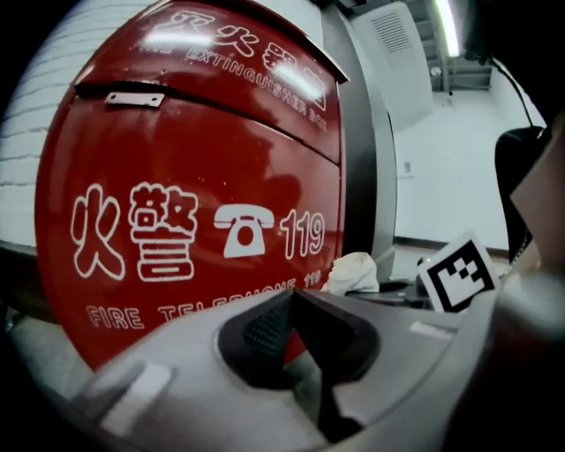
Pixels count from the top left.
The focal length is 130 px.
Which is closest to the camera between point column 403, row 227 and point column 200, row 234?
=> Point column 200, row 234.
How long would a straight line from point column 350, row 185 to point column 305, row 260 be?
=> Roughly 13.0 inches.
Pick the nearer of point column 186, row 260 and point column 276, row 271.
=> Point column 186, row 260.
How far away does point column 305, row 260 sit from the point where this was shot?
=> Roughly 5.7 inches.
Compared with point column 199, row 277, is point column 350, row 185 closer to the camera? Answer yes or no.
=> No.
